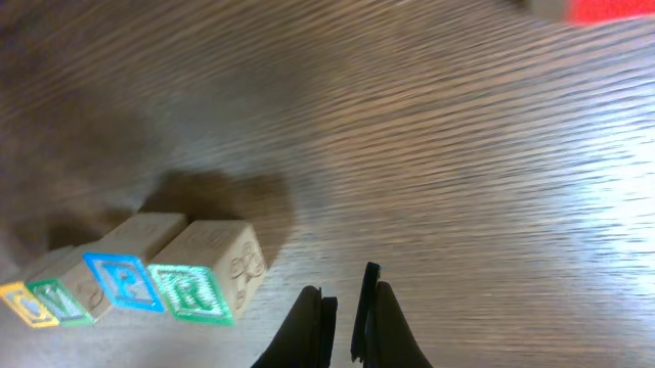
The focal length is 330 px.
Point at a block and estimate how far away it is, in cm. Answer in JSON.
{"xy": [208, 270], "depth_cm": 11.7}
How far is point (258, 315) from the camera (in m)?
0.17
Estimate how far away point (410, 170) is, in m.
0.11
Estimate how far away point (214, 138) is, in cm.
12.7
